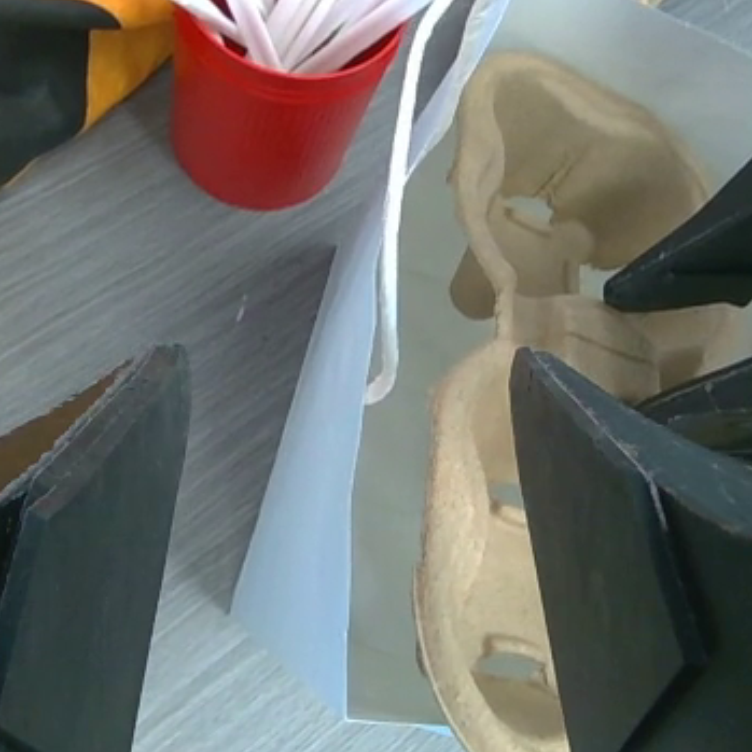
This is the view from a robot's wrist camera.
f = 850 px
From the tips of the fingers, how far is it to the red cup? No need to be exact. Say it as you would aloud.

twenty-seven centimetres

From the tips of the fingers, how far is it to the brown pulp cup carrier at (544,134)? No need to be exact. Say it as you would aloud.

sixteen centimetres

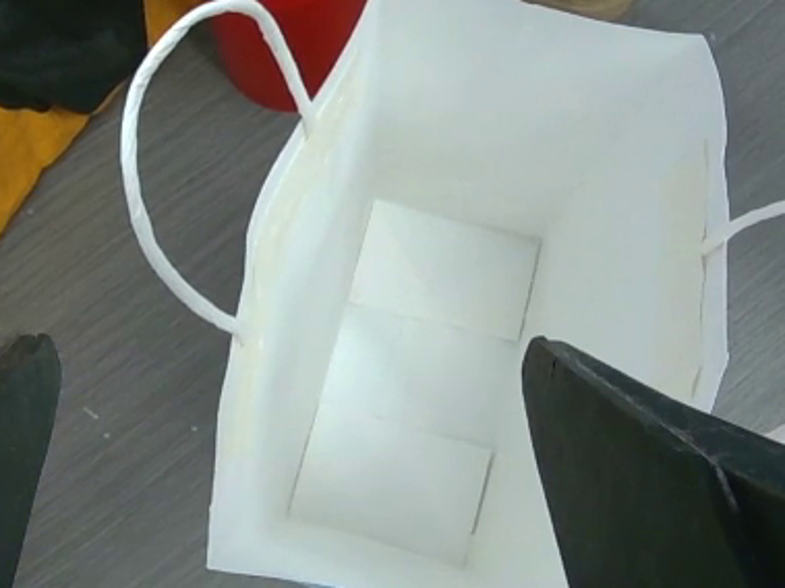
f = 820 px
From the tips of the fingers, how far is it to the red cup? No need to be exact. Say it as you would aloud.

thirty-three centimetres

